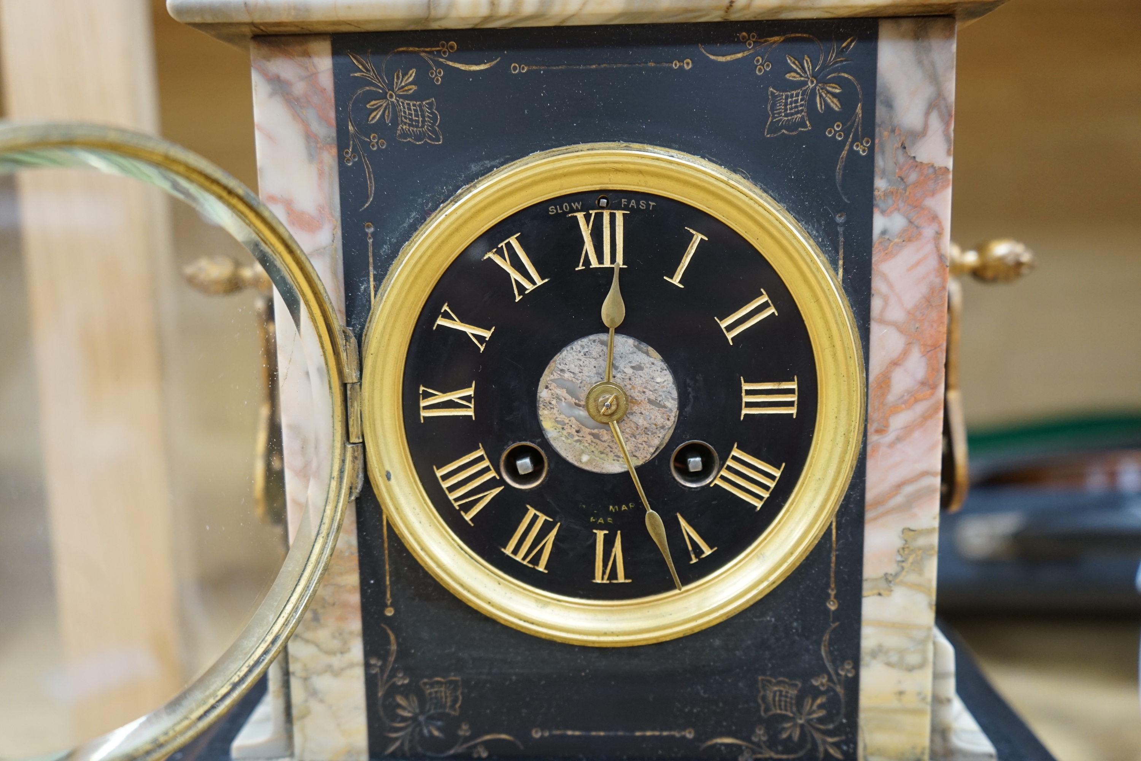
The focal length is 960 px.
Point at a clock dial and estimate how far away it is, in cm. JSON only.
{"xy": [571, 428], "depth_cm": 25.5}
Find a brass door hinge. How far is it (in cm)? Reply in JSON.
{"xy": [353, 414], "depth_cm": 25.0}
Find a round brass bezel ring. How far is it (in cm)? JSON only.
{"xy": [766, 242], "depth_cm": 24.5}
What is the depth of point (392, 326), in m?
0.250
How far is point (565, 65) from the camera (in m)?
0.243
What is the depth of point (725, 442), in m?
0.254
